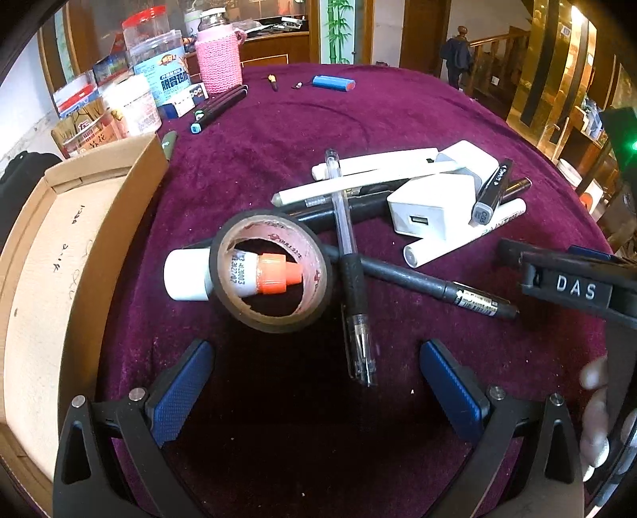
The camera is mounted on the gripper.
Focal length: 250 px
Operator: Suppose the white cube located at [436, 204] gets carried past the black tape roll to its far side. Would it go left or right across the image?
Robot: Left
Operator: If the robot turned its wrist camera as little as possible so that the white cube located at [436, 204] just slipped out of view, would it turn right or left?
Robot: Left
